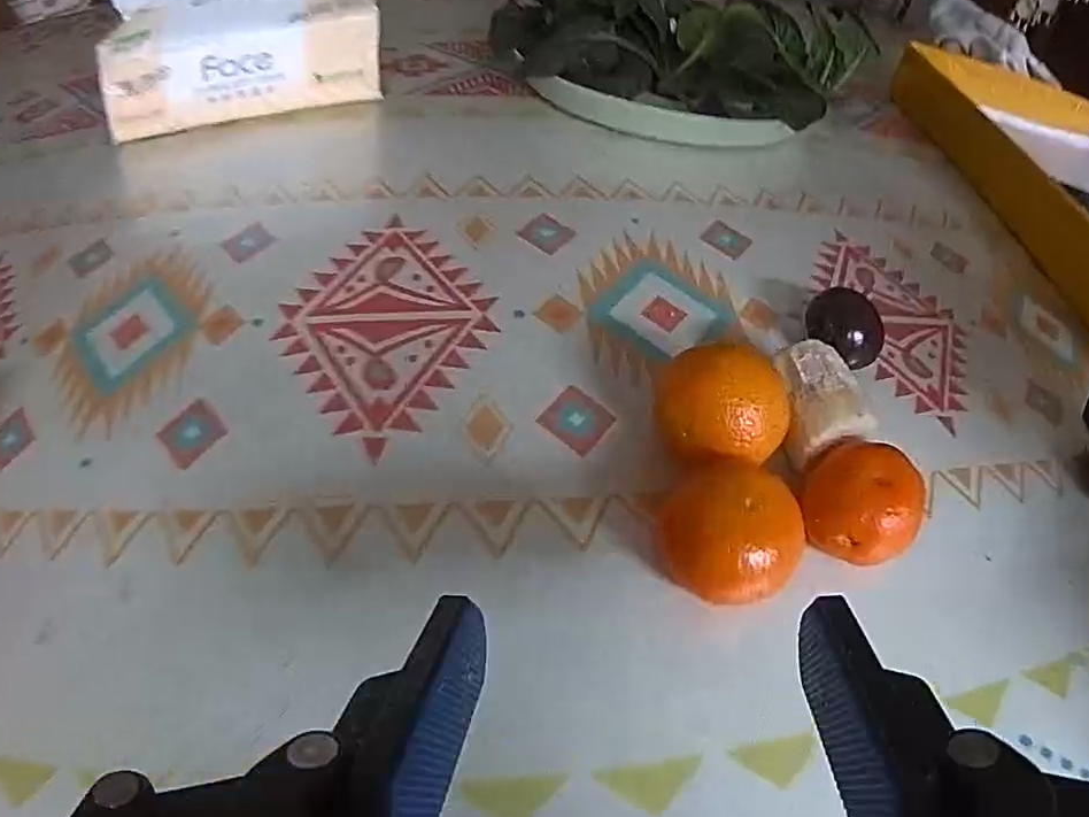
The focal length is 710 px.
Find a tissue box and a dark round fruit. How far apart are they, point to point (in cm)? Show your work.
Tissue box: at (253, 43), depth ≈ 24.6 cm
Dark round fruit: at (840, 318), depth ≈ 22.3 cm
Gap across the image ≈ 27.4 cm
Depth gap = 24.6 − 22.3 = 2.3 cm
Straight-line distance = √(gap across the image² + depth gap²) = √(27.4² + 2.3²) = 27.5 cm
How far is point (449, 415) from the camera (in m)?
0.19
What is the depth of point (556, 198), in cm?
27.2
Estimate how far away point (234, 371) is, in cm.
18.8
